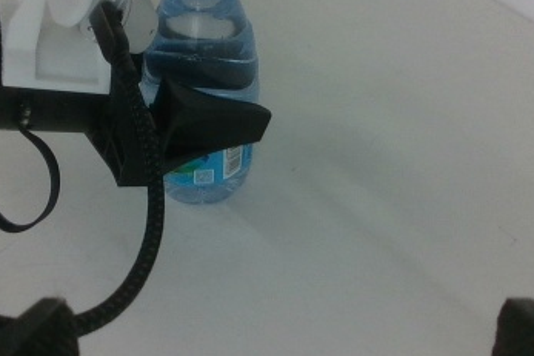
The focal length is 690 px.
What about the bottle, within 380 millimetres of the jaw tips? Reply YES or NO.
YES
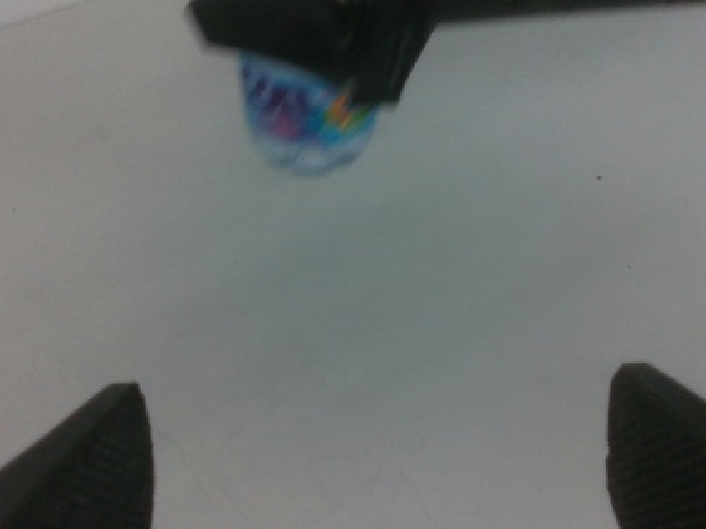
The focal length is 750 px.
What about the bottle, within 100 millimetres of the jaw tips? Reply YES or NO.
NO
